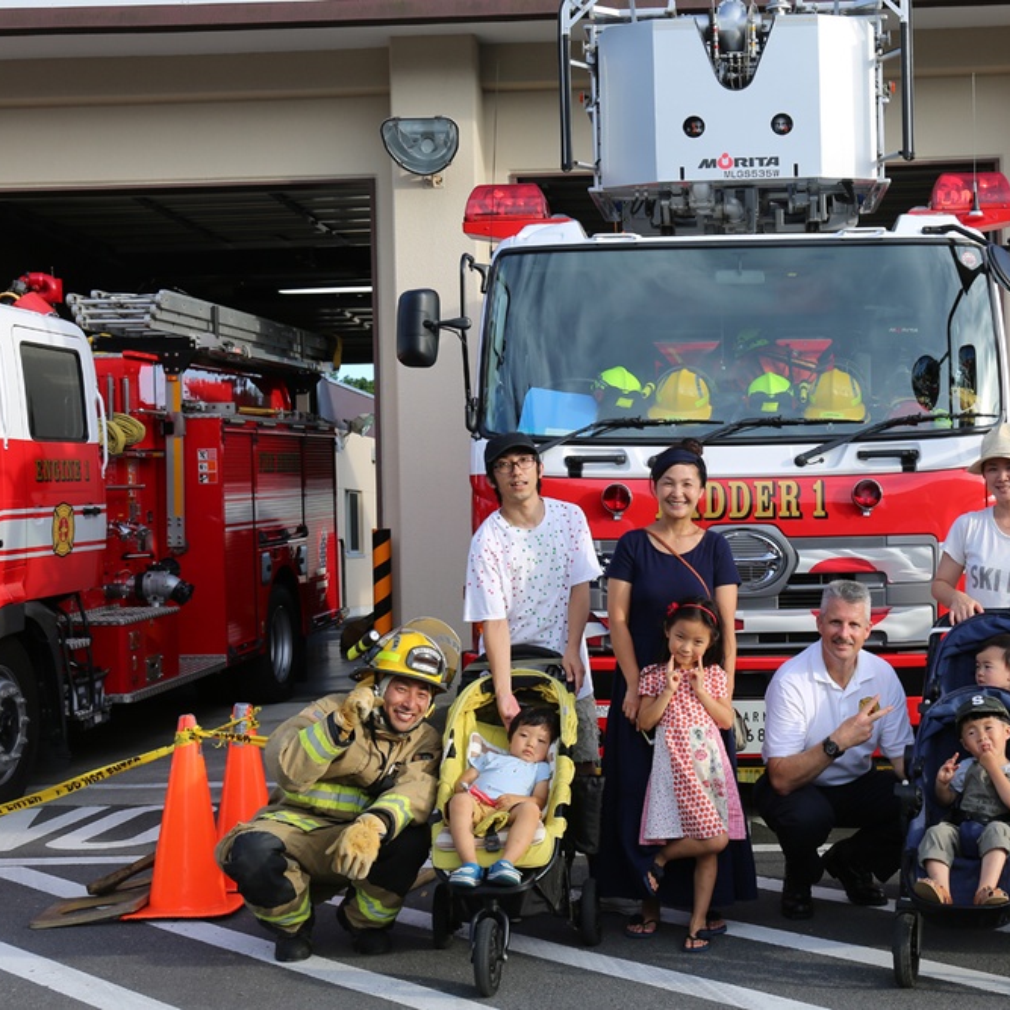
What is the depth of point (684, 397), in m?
7.55
